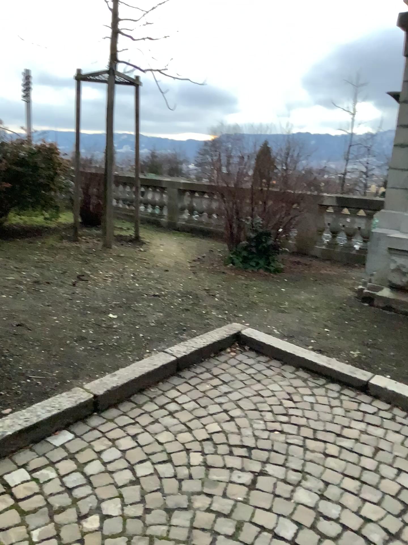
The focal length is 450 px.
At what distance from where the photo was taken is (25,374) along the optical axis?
2.77 meters

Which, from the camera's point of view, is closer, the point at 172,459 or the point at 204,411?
the point at 172,459

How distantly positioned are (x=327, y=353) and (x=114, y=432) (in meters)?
1.73

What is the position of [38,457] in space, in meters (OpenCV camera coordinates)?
(-0.80, 0.93, 2.19)

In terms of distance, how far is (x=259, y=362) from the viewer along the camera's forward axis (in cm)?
340

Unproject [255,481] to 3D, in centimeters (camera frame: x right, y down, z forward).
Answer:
(25, 102, 214)

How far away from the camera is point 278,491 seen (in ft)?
6.83

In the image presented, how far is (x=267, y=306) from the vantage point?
4.33 metres

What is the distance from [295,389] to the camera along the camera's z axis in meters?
3.01

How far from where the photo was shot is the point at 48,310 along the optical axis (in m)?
3.70

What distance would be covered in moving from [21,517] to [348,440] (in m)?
1.68

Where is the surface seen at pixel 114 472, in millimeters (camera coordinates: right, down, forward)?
(-420, 978, 2135)

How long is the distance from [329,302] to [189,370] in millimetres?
1958

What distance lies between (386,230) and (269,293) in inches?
54.9

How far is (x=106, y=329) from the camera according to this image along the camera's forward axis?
348 cm

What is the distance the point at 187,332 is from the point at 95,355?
2.65 ft

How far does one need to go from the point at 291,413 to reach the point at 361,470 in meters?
0.56

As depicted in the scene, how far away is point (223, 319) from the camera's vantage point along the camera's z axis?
3938 mm

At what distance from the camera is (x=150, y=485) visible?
207cm
